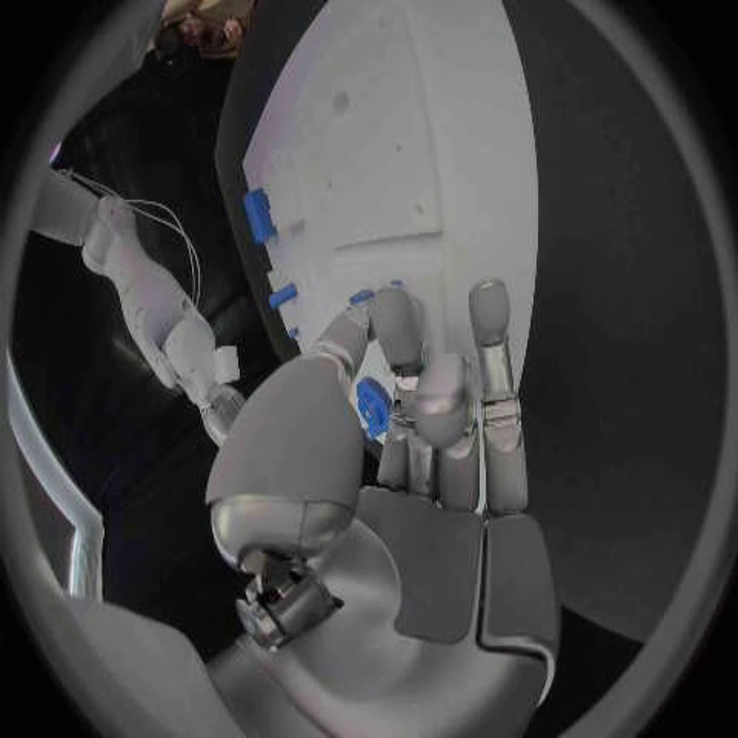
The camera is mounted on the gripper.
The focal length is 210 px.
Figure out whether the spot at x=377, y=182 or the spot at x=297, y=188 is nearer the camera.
The spot at x=377, y=182
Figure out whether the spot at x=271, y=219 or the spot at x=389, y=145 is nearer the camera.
The spot at x=389, y=145
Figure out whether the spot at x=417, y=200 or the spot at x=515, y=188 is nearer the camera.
The spot at x=515, y=188
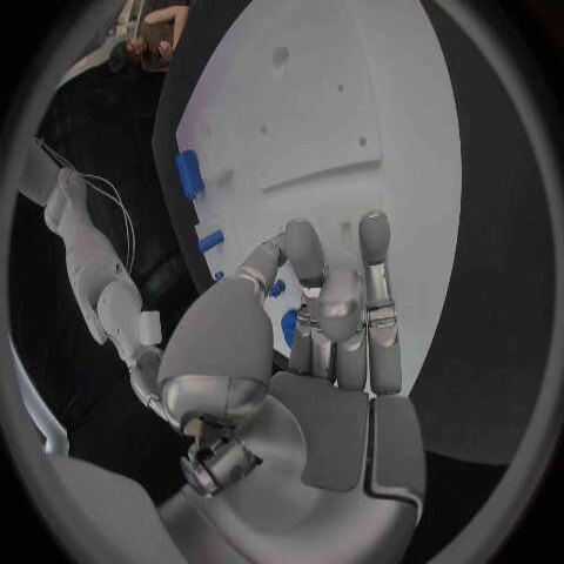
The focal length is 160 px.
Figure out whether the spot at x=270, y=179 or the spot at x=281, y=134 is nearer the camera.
The spot at x=281, y=134
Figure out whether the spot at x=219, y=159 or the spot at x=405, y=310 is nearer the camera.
The spot at x=405, y=310
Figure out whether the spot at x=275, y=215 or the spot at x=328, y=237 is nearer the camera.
The spot at x=328, y=237
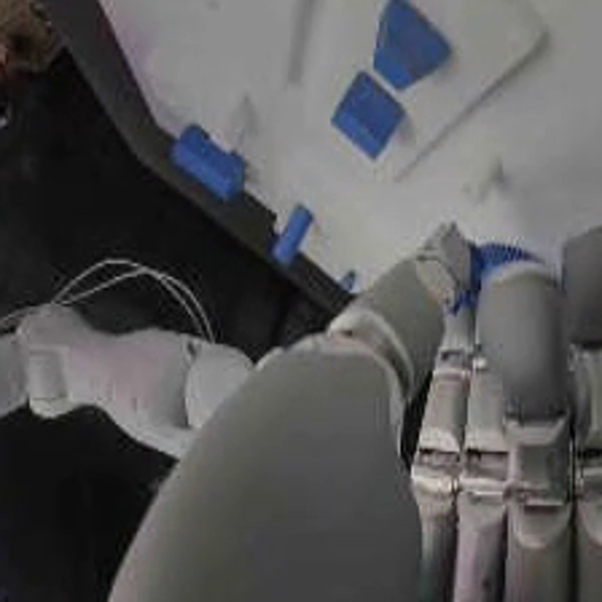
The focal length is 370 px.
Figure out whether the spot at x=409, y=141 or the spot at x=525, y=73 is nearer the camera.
The spot at x=525, y=73
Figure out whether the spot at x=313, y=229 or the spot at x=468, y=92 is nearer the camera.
The spot at x=468, y=92
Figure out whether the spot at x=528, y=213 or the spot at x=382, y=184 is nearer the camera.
The spot at x=528, y=213
